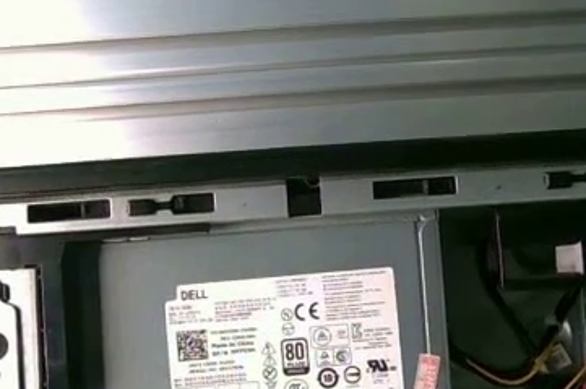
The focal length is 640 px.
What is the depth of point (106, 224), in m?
0.206
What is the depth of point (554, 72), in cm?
38.2
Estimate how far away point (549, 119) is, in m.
0.381
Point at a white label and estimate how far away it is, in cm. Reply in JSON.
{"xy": [305, 337], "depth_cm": 21.5}
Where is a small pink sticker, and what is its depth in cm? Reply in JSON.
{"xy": [424, 388], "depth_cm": 21.5}
